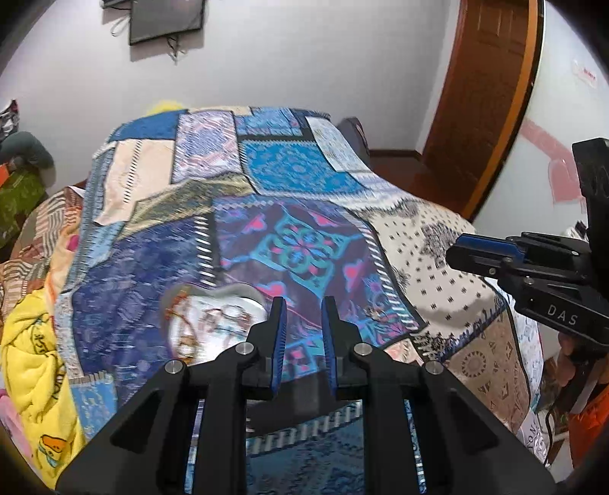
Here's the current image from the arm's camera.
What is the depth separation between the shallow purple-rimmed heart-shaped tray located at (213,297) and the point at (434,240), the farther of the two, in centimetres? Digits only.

9.0

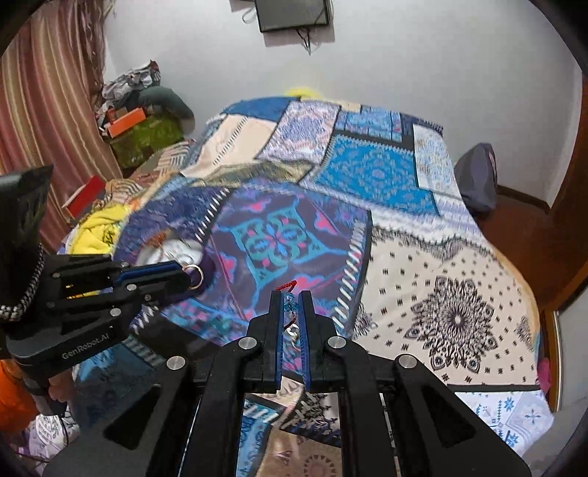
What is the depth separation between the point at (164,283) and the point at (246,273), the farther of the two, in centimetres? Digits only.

10.9

